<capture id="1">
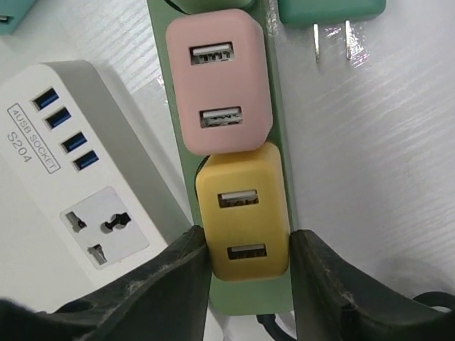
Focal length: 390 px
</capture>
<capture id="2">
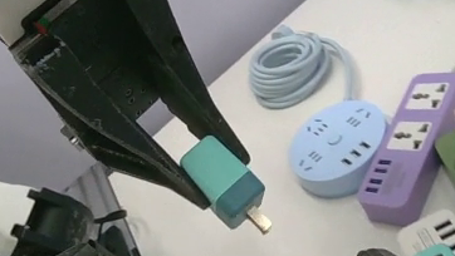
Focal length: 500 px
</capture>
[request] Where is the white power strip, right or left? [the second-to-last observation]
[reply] left
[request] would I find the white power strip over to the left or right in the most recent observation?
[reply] right
